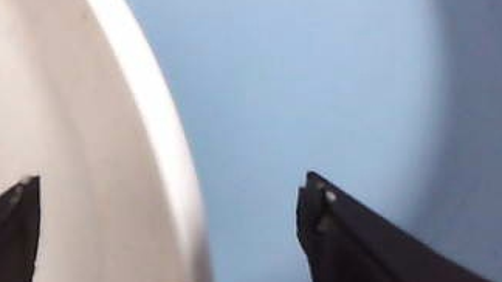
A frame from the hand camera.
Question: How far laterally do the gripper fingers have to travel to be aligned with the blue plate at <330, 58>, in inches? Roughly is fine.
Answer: Probably 2 in to the right.

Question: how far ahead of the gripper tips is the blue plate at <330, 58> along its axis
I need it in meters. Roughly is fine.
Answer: Roughly 0.10 m ahead of the tips.

